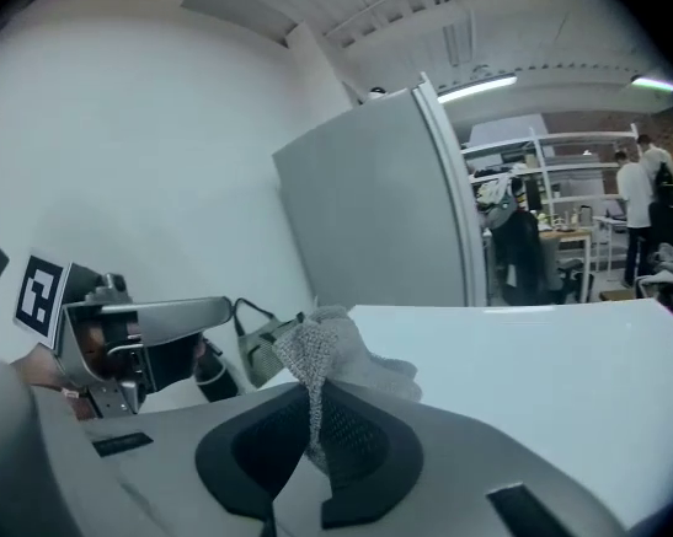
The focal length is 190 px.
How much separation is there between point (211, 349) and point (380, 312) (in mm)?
451

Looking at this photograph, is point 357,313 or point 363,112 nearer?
point 357,313

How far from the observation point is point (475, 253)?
51.7cm

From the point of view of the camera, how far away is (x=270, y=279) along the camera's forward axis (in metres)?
0.78

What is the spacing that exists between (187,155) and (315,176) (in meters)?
0.51

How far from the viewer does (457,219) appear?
53.1 cm

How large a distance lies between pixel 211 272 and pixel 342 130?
687 millimetres

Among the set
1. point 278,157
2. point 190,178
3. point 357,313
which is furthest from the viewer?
point 278,157

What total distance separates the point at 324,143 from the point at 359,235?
36.8 centimetres

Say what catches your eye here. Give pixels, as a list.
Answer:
- grey cloth [329, 341]

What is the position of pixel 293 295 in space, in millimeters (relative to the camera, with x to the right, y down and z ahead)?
(-207, 130, 873)

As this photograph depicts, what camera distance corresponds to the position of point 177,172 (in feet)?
1.62

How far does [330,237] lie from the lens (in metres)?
0.73

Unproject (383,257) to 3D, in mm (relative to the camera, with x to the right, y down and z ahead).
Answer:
(168, -41, 671)

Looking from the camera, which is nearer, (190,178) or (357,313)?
(357,313)

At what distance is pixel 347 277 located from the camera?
29.61 inches

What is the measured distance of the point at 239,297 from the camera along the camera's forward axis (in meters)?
0.65

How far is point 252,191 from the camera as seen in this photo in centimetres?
75.9
